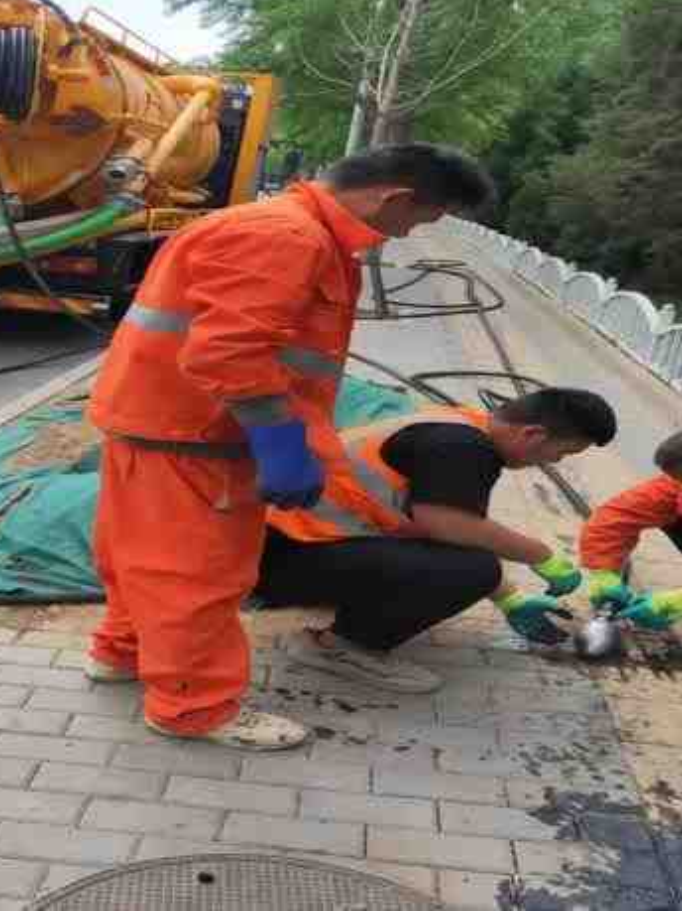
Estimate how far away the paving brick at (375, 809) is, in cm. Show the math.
Opposite edges: (301, 804), (434, 815)
Actual span ≈ 30.0 cm
Span in pixels = √((434 − 301)² + (815 − 804)²) = 133 px
Focal length ≈ 1130 px
Distance from the camera = focal length × actual span / span in pixels = 1130 × 30.0 / 133 = 254.9 cm
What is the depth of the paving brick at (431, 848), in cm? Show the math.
Opposite edges: (367, 843), (512, 856)
Actual span ≈ 30.9 cm
Span in pixels = √((512 − 367)² + (856 − 843)²) = 146 px
Distance from the camera = focal length × actual span / span in pixels = 1130 × 30.9 / 146 = 239.2 cm
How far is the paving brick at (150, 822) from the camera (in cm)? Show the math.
Opposite edges: (83, 813), (216, 825)
Actual span ≈ 29.2 cm
Span in pixels = √((216 − 83)² + (825 − 813)²) = 134 px
Distance from the camera = focal length × actual span / span in pixels = 1130 × 29.2 / 134 = 246.2 cm
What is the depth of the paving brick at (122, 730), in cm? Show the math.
Opposite edges: (67, 735), (166, 738)
Actual span ≈ 25.1 cm
Span in pixels = √((166 − 67)² + (738 − 735)²) = 99 px
Distance from the camera = focal length × actual span / span in pixels = 1130 × 25.1 / 99 = 286.5 cm
